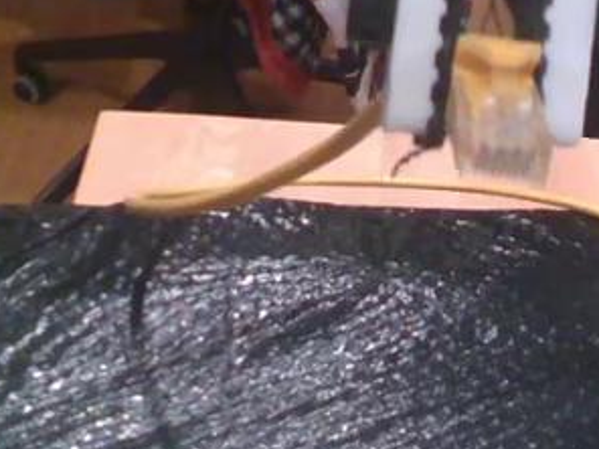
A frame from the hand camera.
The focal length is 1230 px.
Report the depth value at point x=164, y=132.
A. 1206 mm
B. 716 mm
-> B.
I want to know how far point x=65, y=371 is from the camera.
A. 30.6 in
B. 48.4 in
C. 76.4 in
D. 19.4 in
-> D.
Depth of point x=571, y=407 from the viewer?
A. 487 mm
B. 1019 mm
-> A.
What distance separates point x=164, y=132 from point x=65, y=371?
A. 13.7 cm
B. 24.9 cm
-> B.
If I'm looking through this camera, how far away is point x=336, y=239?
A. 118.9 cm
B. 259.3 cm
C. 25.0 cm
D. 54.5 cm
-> D.
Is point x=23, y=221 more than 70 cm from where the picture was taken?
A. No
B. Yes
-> A.
